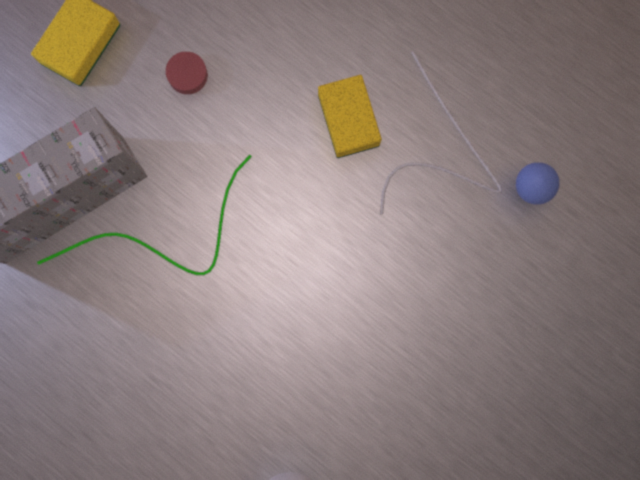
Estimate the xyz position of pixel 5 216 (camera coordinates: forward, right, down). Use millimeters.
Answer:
(894, -370, -28)

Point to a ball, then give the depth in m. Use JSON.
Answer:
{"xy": [537, 183], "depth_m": 0.991}

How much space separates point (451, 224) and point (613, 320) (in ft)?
0.83

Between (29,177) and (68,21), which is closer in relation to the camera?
(29,177)

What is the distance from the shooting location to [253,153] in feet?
3.44

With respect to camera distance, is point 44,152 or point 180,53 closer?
point 44,152

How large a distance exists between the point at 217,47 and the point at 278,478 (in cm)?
58.9

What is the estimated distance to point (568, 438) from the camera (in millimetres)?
1002

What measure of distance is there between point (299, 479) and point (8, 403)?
397mm

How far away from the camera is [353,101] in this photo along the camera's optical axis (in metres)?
1.02

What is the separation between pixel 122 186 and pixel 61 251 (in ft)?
0.40

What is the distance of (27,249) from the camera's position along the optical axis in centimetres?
102.5

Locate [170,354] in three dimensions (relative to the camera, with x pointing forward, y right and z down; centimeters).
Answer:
(101.3, -19.9, 15.2)

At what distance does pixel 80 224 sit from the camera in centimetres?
103.5

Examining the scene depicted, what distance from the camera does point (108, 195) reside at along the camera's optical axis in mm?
1019

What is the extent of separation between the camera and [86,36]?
40.64 inches

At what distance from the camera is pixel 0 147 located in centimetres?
104.8

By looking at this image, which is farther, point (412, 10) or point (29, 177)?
point (412, 10)
